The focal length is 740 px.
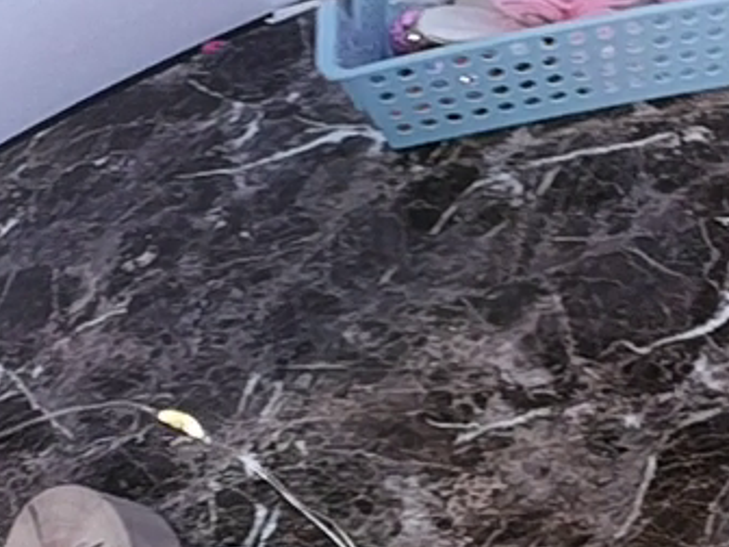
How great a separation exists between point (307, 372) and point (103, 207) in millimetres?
218

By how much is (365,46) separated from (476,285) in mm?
157

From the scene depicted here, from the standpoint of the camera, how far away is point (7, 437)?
0.455 m

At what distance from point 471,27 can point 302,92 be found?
0.460 feet

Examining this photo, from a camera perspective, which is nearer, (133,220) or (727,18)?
(727,18)

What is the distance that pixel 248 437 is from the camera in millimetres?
393

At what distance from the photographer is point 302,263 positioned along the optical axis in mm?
431

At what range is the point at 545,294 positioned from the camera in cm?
37.1

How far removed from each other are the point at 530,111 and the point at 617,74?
54 mm

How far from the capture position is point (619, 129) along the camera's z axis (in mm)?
398

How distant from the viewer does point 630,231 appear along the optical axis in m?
0.369

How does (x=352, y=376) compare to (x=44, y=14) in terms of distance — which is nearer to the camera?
(x=352, y=376)

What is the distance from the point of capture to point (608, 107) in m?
0.406

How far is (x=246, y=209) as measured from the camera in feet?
1.518

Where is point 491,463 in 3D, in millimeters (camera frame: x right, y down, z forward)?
(60, 90, 342)

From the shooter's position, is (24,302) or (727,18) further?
(24,302)

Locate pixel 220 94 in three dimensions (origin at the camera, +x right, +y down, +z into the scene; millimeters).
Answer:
(-105, -128, 521)

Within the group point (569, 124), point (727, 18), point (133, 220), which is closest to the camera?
point (727, 18)

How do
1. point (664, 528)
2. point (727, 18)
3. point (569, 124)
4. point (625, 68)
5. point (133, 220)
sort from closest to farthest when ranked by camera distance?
point (664, 528), point (727, 18), point (625, 68), point (569, 124), point (133, 220)

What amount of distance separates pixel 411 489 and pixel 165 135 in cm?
31.4

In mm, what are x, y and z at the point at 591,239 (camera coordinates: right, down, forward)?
(118, -18, 374)

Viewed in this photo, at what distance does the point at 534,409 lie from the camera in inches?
13.64

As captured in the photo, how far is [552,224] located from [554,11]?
127 millimetres
